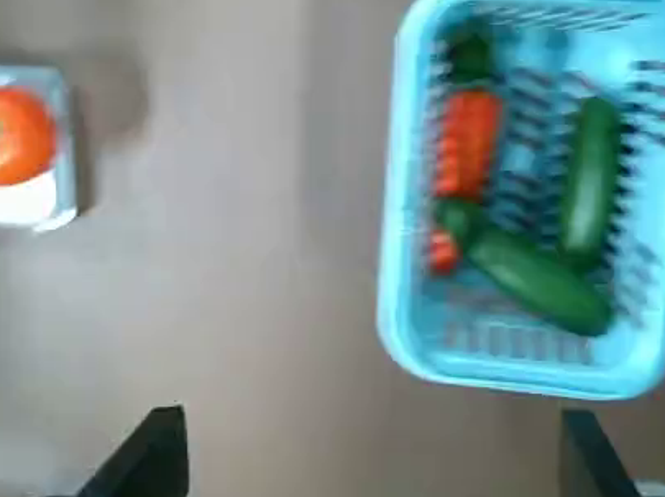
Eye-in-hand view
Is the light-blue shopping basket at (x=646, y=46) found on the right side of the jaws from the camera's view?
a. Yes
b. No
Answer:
a
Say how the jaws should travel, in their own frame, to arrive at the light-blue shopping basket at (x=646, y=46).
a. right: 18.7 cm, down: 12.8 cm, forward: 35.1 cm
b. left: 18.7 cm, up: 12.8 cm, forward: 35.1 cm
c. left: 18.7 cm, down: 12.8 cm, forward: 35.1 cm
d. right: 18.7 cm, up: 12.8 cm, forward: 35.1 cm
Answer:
d
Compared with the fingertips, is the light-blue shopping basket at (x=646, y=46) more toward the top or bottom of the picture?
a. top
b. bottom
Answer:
a
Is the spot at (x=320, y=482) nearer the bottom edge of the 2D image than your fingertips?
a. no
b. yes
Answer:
b
